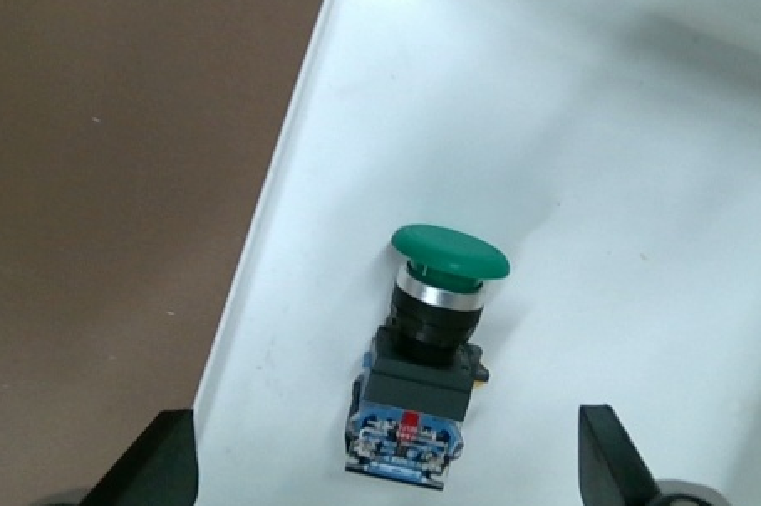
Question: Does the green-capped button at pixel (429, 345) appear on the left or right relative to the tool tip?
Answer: right

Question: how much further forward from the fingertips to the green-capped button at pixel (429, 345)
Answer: 40 millimetres

